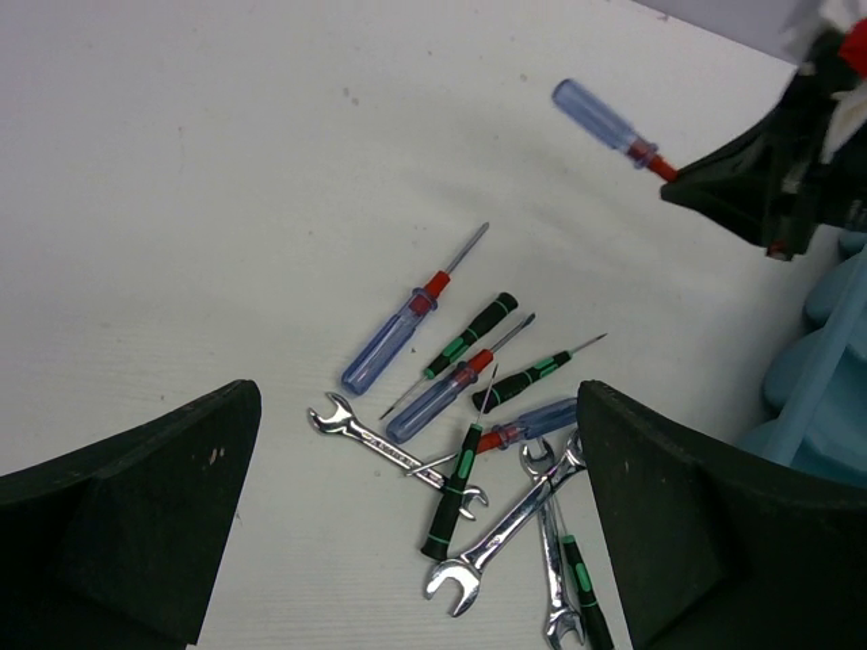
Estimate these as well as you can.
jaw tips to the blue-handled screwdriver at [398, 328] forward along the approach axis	17.1 centimetres
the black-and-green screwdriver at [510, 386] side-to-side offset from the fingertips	right 6.3 centimetres
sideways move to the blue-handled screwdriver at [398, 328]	left 2.2 centimetres
